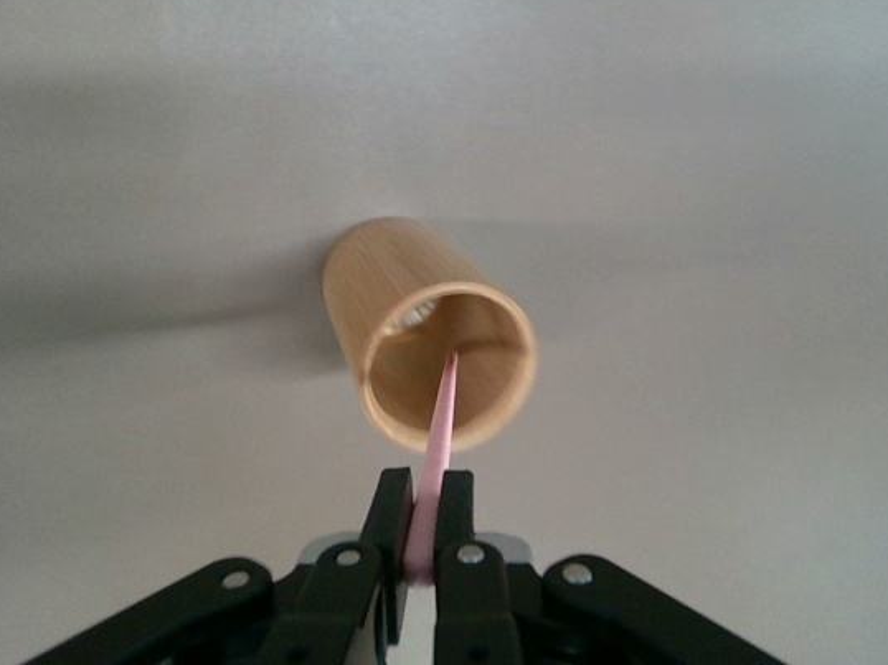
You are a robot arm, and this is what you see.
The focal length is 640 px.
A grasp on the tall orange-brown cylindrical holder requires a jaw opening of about 0.073 m.
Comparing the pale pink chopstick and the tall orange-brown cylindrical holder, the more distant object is the tall orange-brown cylindrical holder.
